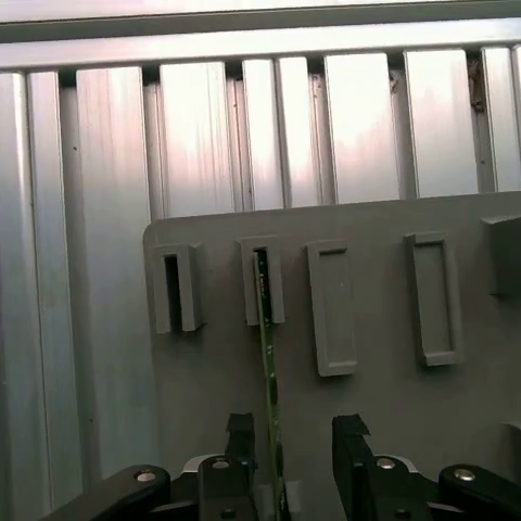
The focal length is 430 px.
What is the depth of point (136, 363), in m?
0.199
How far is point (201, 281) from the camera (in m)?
0.191
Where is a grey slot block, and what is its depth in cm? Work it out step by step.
Location: (327, 255)
Opposite edges: (326, 240), (339, 375)
Apparent span = √((339 − 326)² + (375 − 240)²) = 136 px
Physical span ≈ 5.8 cm
Distance = focal length × physical span ÷ apparent span = 430 × 5.8 ÷ 136 = 18.3 cm
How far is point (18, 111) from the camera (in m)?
0.202
